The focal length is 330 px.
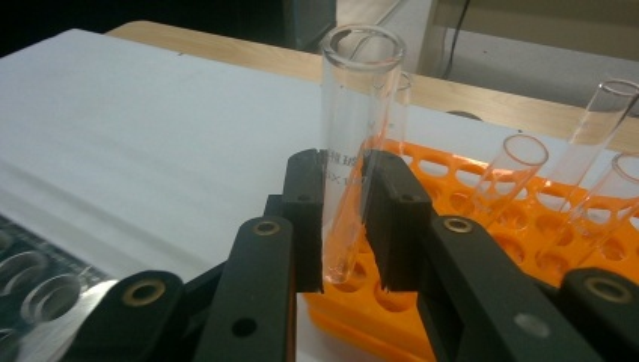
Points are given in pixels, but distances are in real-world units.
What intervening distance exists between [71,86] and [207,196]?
254 mm

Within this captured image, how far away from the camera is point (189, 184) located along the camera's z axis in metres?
0.26

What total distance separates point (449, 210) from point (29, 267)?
0.26 m

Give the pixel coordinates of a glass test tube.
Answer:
(354, 136)

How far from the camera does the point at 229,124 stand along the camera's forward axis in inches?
12.42

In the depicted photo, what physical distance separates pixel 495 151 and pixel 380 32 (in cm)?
25.2

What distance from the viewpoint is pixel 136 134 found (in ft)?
1.00

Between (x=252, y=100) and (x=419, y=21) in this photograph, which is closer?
(x=252, y=100)

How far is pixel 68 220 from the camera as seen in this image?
0.778 ft

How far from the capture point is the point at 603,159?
278 millimetres

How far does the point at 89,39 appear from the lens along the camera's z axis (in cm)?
45.2

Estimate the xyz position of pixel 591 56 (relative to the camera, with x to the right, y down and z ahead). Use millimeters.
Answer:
(1563, -712, 1866)

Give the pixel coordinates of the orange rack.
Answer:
[523,264]

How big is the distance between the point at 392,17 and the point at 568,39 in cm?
140.9

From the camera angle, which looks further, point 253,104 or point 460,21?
point 460,21

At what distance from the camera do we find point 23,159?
0.928 ft

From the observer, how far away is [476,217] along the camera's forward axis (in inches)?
6.90

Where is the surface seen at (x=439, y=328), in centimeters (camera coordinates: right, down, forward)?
(2.6, 3.2, 7.1)
